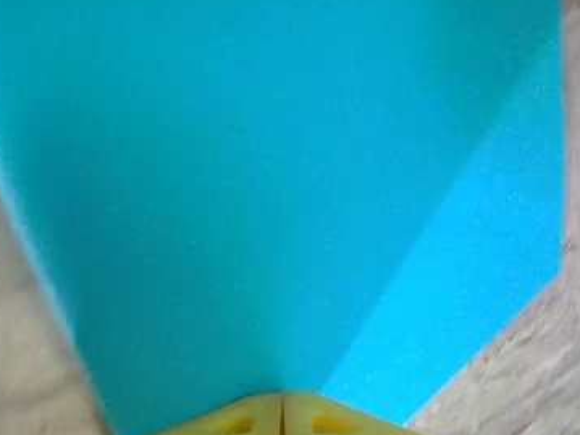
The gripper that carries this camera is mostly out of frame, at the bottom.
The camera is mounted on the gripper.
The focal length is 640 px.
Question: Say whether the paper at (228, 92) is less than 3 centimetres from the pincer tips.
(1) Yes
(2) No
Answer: 2

